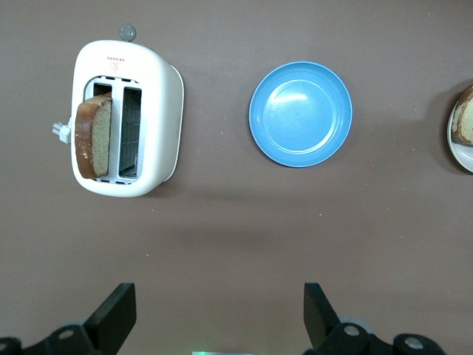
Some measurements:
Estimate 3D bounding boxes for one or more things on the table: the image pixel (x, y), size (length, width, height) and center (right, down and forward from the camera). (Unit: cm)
1. blue plate: [301, 113]; [19.3, 19.3, 2.2]; [12.3, -12.0, 56.0] cm

